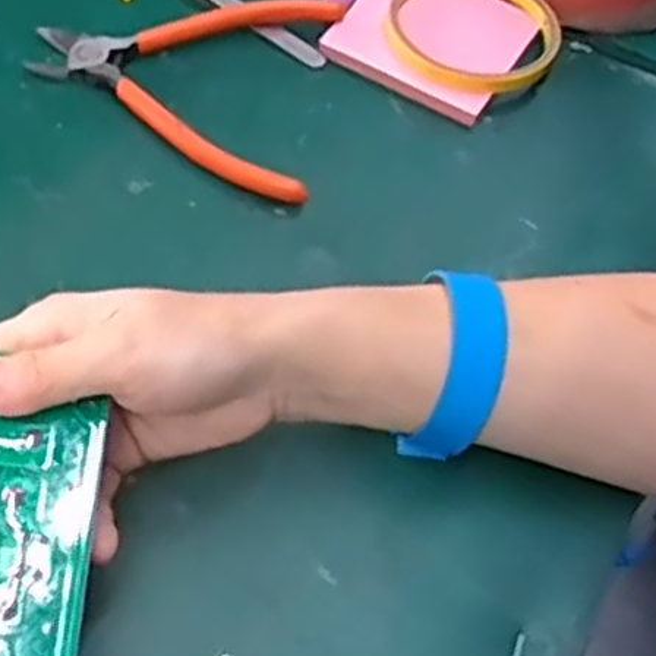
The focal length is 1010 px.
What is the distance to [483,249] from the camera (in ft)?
1.466

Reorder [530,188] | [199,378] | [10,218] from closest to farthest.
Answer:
[199,378] → [10,218] → [530,188]

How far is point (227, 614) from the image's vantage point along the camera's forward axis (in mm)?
332

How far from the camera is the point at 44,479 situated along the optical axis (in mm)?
289

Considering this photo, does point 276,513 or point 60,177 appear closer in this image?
point 276,513

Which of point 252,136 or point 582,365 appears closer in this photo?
point 582,365

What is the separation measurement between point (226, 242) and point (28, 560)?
183 millimetres

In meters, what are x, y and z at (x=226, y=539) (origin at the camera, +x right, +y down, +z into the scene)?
(-0.035, 0.073, 0.348)

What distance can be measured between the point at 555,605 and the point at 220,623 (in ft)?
0.371

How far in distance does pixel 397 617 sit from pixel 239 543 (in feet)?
0.191

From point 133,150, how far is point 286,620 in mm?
217

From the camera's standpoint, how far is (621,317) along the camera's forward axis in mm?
348

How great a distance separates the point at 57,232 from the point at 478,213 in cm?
18.1

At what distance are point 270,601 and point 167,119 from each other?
0.220 metres

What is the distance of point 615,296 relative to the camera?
1.161ft

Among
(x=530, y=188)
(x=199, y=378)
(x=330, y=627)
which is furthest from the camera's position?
(x=530, y=188)

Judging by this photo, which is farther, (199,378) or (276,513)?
(276,513)

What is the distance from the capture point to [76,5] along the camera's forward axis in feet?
1.606

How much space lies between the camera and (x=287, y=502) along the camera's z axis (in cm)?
35.9

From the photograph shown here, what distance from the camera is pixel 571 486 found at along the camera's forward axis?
369 mm

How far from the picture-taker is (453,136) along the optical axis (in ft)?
1.557

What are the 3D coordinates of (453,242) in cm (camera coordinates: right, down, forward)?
(5.4, -3.7, 44.5)

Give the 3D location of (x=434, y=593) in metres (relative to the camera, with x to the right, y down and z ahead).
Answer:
(0.036, 0.090, 0.348)
